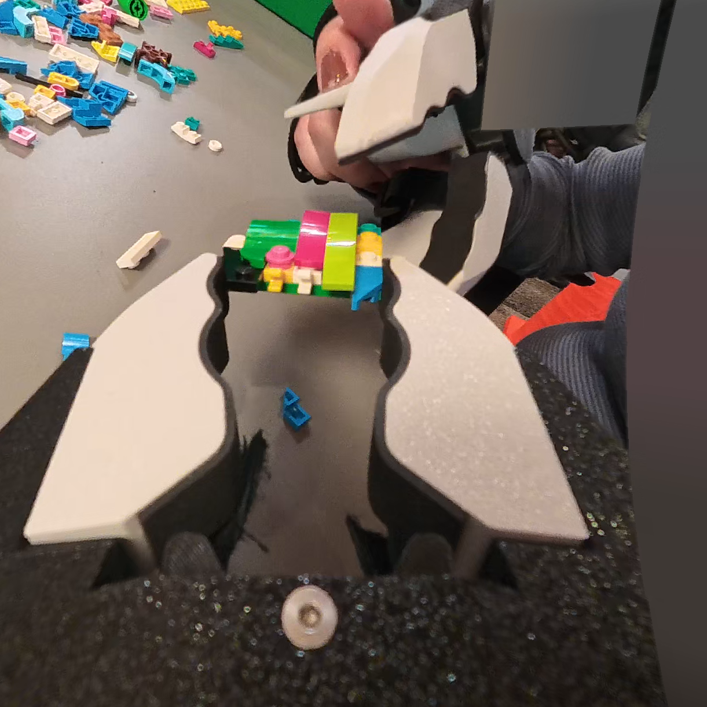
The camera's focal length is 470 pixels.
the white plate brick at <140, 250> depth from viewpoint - 183 mm
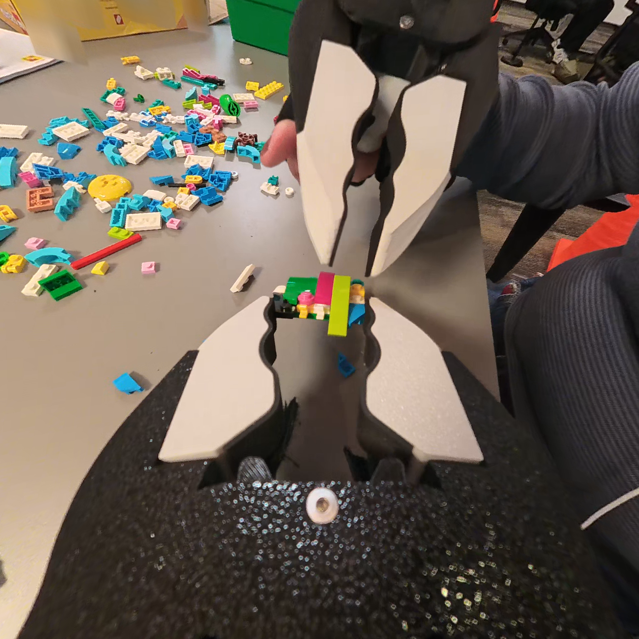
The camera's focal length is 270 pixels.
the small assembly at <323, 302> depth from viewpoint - 125 mm
